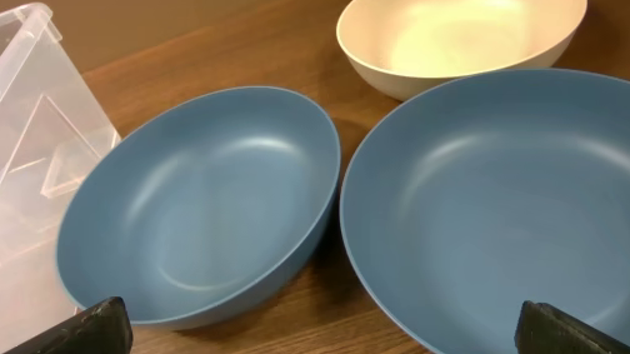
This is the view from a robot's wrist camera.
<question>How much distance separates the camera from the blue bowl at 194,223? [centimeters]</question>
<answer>31.1 cm</answer>
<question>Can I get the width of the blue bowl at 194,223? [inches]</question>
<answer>7.5 in</answer>
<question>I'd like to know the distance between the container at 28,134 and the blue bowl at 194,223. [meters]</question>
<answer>0.128 m</answer>
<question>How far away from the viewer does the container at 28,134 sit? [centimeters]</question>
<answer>27.9 cm</answer>
